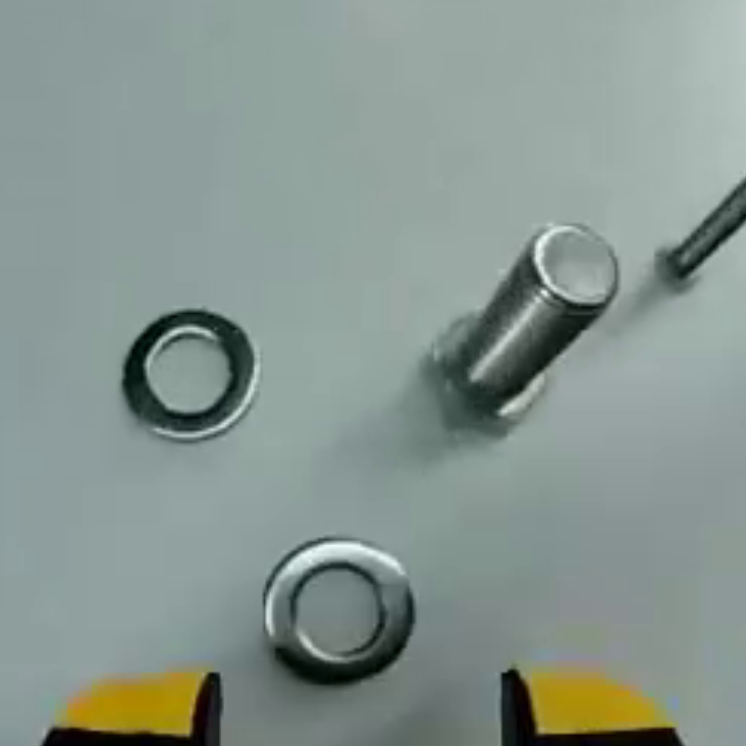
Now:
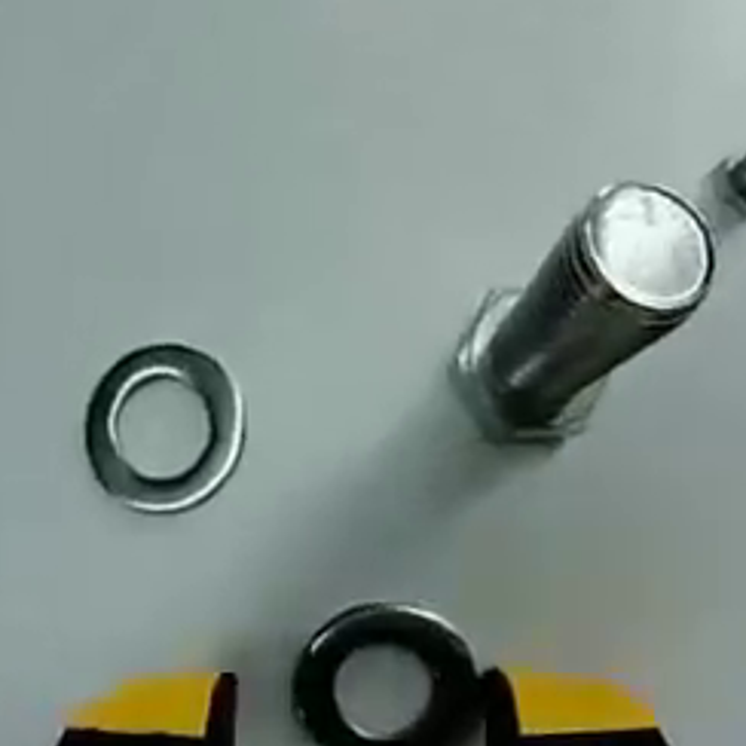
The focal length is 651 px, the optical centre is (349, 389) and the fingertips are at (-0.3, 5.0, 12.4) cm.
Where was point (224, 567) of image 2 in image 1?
[227, 502]
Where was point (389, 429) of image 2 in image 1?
[373, 400]
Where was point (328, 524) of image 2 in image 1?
[316, 467]
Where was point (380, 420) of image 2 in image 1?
[367, 392]
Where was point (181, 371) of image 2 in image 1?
[212, 333]
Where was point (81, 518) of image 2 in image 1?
[111, 441]
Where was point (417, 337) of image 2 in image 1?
[401, 334]
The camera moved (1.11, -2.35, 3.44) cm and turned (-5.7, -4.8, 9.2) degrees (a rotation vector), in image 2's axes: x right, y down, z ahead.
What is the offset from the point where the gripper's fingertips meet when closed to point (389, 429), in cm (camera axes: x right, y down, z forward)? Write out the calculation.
In image 1: (373, 400)
Lens distortion: small
Without the rotation = (373, 400) rotated by (5.7, 4.8, -9.2) degrees = (424, 327)
Disparity in y = 327 − 429 = -102 px
Pixels from centre = 327 − 389 = -62 px
Depth = (focal length × move down − pixels from centre × move ahead) ÷ disparity = (651 × (-2.35) − (-62) × 3.44) ÷ (-102) = (-1529.85 − (-213.28)) ÷ (-102) = -1316.57 ÷ (-102) = 12.9 cm
Right of the camera = (x − centre x) × depth ÷ focal length = (389 − 349) × 12.9 ÷ 651 = 0.8 cm
Down from the camera = (y − centre y) × depth ÷ focal length = (429 − 389) × 12.9 ÷ 651 = 0.8 cm
From the fingertips = (right, down, depth) − fingertips = (0.8, 0.8, 12.9) − (-0.3, 5.0, 12.4) = (1.1, -4.2, 0.5) cm
Between the fingers? no
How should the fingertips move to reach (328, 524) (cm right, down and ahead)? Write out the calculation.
In image 1: (316, 467)
Lens distortion: small
Without the rotation = (316, 467) rotated by (5.7, 4.8, -9.2) degrees = (378, 402)
Disparity in y = 402 − 524 = -122 px
Pixels from centre = 402 − 389 = 13 px
Depth = (focal length × move down − pixels from centre × move ahead) ÷ disparity = (651 × (-2.35) − 13 × 3.44) ÷ (-122) = (-1529.85 − 44.72) ÷ (-122) = -1574.57 ÷ (-122) = 12.9 cm
Right of the camera = (x − centre x) × depth ÷ focal length = (328 − 349) × 12.9 ÷ 651 = -0.4 cm
Down from the camera = (y − centre y) × depth ÷ focal length = (524 − 389) × 12.9 ÷ 651 = 2.7 cm
From the fingertips = (right, down, depth) − fingertips = (-0.4, 2.7, 12.9) − (-0.3, 5.0, 12.4) = (-0.1, -2.3, 0.5) cm
Between the fingers? no
